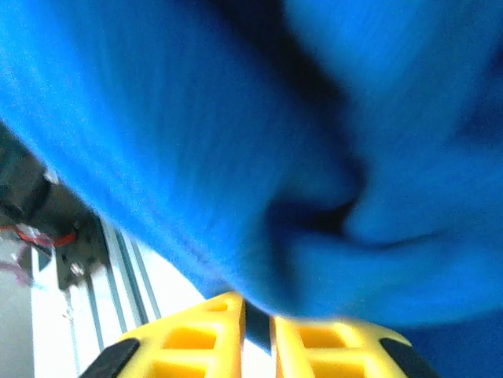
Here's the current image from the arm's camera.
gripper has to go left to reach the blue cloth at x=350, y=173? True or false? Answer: false
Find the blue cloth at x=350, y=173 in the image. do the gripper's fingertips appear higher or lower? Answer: lower
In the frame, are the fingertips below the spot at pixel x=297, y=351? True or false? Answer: false
